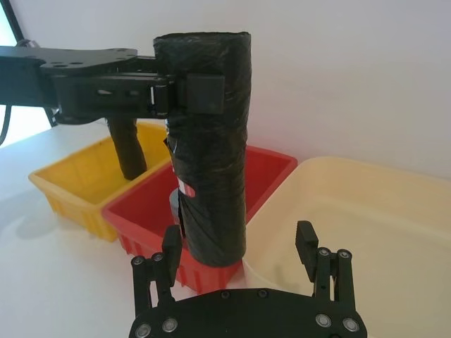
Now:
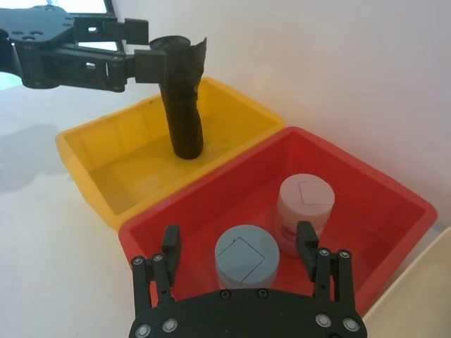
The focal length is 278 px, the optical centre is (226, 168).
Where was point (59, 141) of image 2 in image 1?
[32, 177]
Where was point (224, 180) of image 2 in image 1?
[169, 179]
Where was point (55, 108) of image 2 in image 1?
[3, 168]
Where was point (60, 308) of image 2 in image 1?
[56, 294]
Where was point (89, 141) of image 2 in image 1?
[54, 177]
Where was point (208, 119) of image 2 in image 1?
[146, 155]
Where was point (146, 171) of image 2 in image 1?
[104, 195]
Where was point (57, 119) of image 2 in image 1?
[9, 176]
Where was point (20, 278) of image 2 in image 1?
[10, 287]
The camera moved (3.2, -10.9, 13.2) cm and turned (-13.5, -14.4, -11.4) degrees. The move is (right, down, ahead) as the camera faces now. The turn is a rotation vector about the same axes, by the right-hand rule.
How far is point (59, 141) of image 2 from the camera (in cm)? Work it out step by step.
Same point in image 1: (32, 177)
Lens distortion: small
Corrected for the turn = (32, 177) rotated by (13.5, 14.4, 11.4) degrees = (125, 85)
Shift in x = 125 − 59 = 66 px
Pixels from centre = 125 − 226 = -101 px
Depth = (focal length × move right − pixels from centre × move ahead) / shift = (278 × 3.2 − (-101) × 13.2) / 66 = (889.6 − (-1333.2)) / 66 = 2222.8 / 66 = 33.7 cm
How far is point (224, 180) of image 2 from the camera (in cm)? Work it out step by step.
Same point in image 1: (169, 179)
Lens distortion: small
Corrected for the turn = (169, 179) rotated by (13.5, 14.4, 11.4) degrees = (245, 109)
Shift in y = 109 − 180 = -71 px
Pixels from centre = 109 − 168 = -59 px
Depth = (focal length × move down − pixels from centre × move ahead) / shift = (278 × (-10.9) − (-59) × 13.2) / (-71) = (-3030.2 − (-778.8)) / (-71) = -2251.4 / (-71) = 31.7 cm
